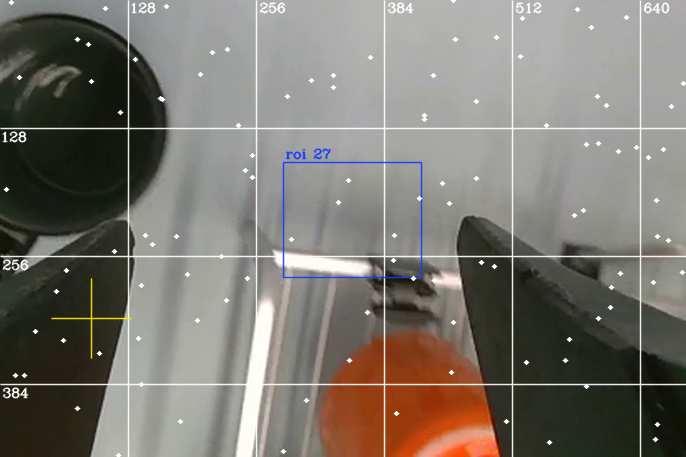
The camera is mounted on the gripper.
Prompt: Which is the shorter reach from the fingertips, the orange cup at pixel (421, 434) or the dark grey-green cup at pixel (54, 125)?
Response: the orange cup

